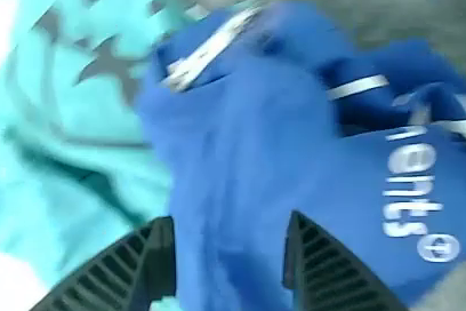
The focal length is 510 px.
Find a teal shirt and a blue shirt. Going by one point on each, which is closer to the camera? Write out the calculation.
Teal shirt: at (47, 132), depth: about 25.9 cm
Blue shirt: at (355, 189), depth: about 20.8 cm
Comparison: 20.8 < 25.9
Answer: blue shirt
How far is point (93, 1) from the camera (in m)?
0.280
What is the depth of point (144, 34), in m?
0.271
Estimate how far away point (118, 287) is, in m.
0.103
